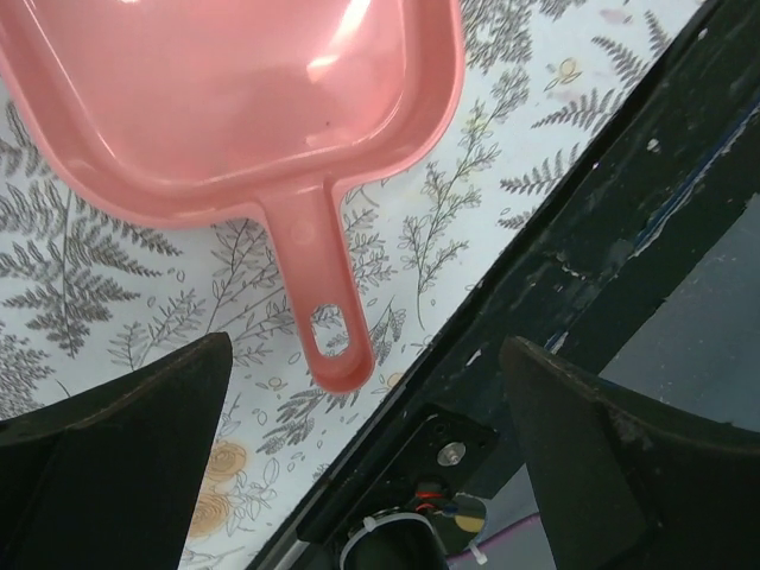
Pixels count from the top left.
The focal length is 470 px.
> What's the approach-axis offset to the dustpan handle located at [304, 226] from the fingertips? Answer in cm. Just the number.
4.4
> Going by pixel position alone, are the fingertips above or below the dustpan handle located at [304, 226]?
below
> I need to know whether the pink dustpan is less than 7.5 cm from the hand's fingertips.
no
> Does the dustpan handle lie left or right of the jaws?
left
